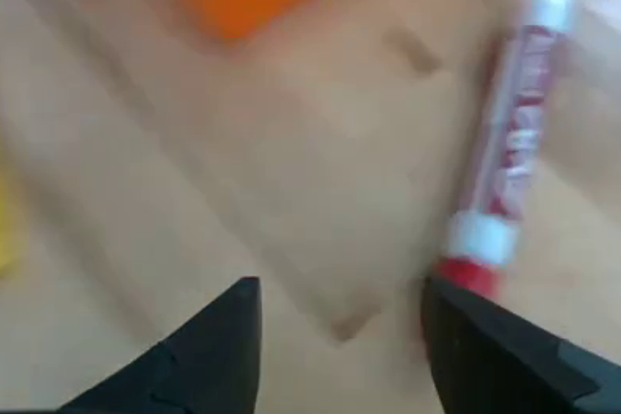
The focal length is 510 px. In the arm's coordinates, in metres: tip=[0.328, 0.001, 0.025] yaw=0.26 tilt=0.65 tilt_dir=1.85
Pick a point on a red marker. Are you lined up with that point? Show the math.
Red marker: pixel (504, 141)
Where the gripper would land, going straight down: (340, 320)
Offset right in the image ≈ 0.047 m
Offset up in the image ≈ 0.049 m
Image right, in the arm's axes = (cos(yaw), sin(yaw)) = (cos(0.26), sin(0.26)) = (0.966, 0.257)
Image up, in the arm's axes = (-sin(yaw), cos(yaw)) = (-0.257, 0.966)
Move = offset right × image right + offset up × image up = 0.047 × (0.966, 0.257) + 0.049 × (-0.257, 0.966) = (0.033, 0.059) m
Target = tip + move = (0.328, 0.001) + (0.033, 0.059) = (0.361, 0.060) m
Distance to move = √(0.033² + 0.059²) = 0.068 m
Lined up (within 0.02 m)? 0.068 ≥ 0.02, so no
